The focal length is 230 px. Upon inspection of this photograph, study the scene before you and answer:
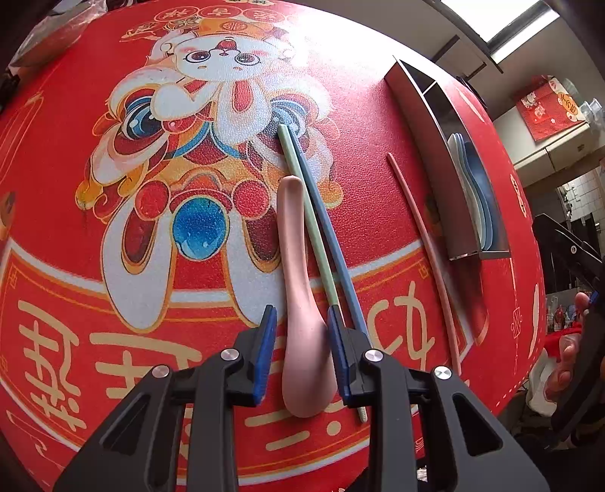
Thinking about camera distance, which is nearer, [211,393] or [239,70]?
[211,393]

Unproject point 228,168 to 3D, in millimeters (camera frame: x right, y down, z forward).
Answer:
(-47, -55, 143)

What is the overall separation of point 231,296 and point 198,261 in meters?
0.028

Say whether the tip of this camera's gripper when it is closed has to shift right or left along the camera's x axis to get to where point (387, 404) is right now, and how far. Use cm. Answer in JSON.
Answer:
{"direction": "right", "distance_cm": 2.6}

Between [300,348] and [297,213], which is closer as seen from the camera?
[300,348]

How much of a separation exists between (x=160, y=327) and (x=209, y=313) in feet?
0.102

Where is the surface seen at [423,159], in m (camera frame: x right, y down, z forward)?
(0.135, -0.101, 0.216)

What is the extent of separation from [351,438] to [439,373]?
11.1 cm

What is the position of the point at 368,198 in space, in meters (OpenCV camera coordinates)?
(0.053, -0.042, 0.175)

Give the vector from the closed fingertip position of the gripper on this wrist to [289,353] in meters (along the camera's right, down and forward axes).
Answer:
(-0.005, 0.020, -0.013)

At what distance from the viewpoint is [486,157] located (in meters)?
0.319

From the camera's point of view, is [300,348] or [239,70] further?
[239,70]

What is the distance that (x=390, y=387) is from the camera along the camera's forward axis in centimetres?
6.0

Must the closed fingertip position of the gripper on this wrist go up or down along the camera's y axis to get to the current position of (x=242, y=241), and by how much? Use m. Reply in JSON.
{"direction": "up", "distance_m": 0.041}

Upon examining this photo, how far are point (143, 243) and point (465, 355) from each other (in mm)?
292

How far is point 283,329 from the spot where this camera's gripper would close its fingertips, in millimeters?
14

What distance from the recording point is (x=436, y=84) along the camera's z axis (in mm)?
243

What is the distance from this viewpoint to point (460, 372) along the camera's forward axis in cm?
16.2

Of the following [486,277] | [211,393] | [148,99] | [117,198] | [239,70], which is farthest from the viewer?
[486,277]

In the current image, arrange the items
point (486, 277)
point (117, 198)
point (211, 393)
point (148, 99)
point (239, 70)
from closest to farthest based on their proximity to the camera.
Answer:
point (211, 393) < point (117, 198) < point (148, 99) < point (239, 70) < point (486, 277)

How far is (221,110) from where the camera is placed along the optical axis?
152mm

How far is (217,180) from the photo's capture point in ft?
0.455

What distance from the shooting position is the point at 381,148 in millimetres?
198

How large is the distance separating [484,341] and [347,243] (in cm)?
21.7

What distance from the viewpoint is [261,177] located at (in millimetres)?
149

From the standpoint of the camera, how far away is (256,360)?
7.7 centimetres

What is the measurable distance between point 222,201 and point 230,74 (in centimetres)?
13.9
